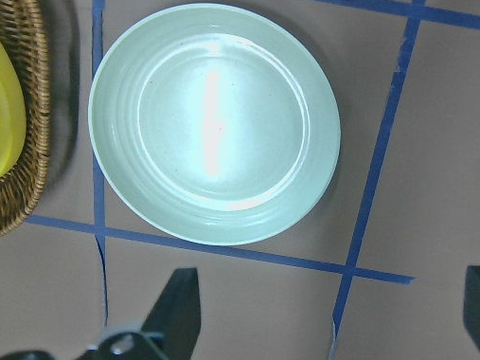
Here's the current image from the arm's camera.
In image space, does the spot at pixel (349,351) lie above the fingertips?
No.
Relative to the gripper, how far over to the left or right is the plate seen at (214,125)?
Left: 8.6 cm.
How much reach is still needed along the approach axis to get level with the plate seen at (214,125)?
About 21.6 cm.
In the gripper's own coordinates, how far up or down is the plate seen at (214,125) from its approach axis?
Up: 3.2 cm.
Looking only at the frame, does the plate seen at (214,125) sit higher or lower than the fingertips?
Higher.
